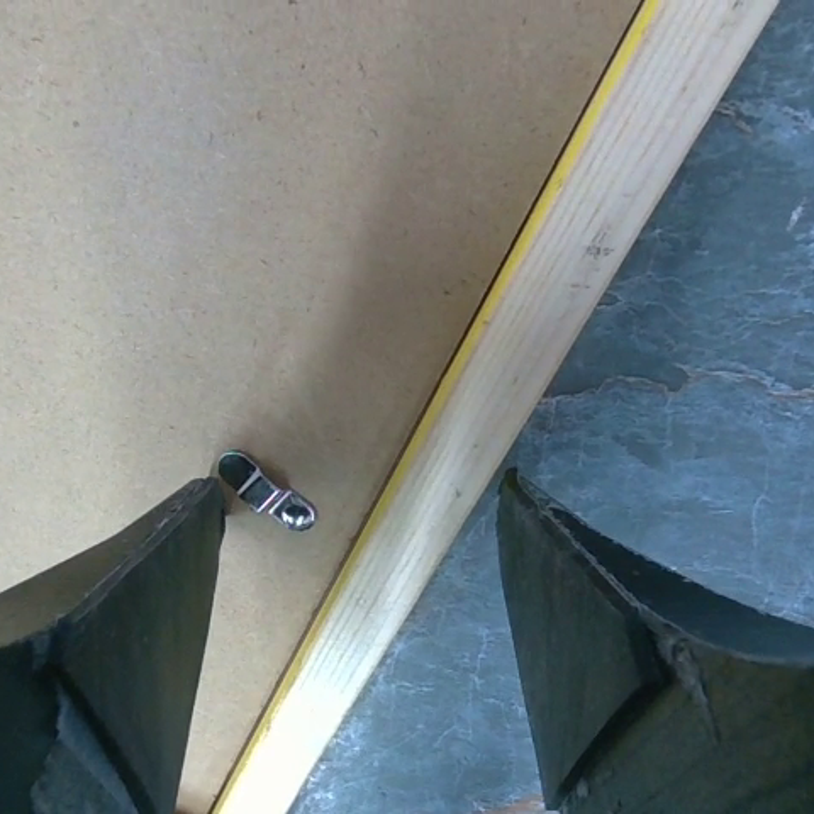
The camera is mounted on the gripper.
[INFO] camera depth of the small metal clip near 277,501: 158 millimeters.
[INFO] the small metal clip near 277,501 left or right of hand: Left.
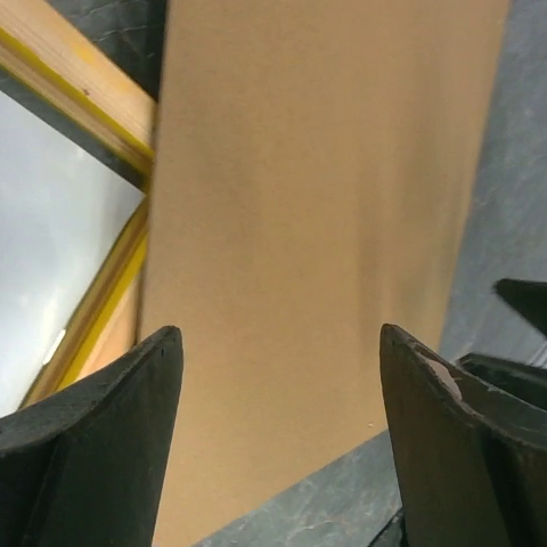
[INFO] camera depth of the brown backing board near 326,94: 248 millimeters.
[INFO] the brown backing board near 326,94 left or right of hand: Right.
